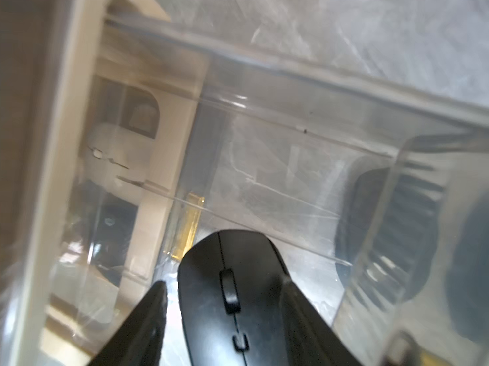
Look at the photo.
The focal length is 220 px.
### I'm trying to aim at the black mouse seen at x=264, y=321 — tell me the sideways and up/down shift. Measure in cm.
right 1.9; down 1.6

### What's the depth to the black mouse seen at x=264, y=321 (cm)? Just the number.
10.2

